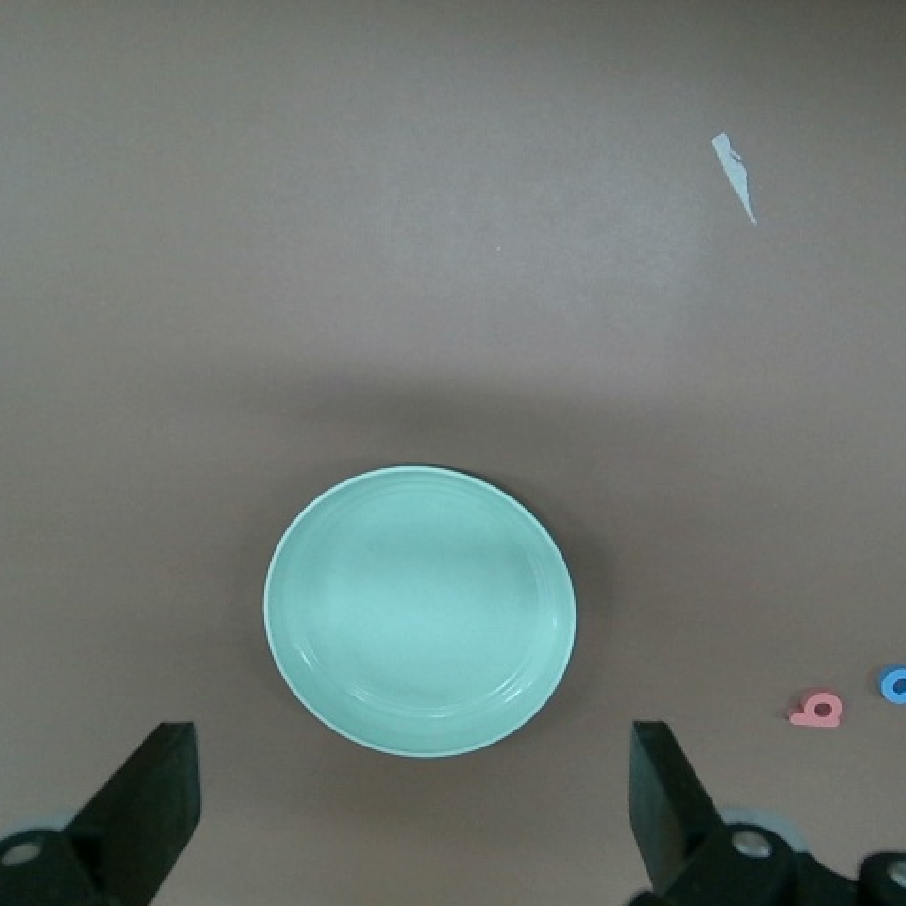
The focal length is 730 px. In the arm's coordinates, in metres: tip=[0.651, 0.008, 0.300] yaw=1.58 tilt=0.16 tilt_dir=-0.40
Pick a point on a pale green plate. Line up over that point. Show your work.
Pale green plate: pixel (421, 593)
Spot straight below the gripper: (477, 444)
Gap right in the image ≈ -0.039 m
Gap up in the image ≈ -0.100 m
Image right, in the arm's axes = (cos(yaw), sin(yaw)) = (cos(1.58), sin(1.58)) = (-0.009, 1.000)
Image up, in the arm's axes = (-sin(yaw), cos(yaw)) = (-1.000, -0.009)
Move = gap right × image right + gap up × image up = -0.039 × (-0.009, 1.000) + (-0.100) × (-1.000, -0.009) = (0.100, -0.038) m
Target = tip + move = (0.651, 0.008) + (0.100, -0.038) = (0.751, -0.030) m
Length of the move = √(0.100² + (-0.038)²) = 0.107 m
Lined up already (within 0.02 m)? 0.107 ≥ 0.02, so no
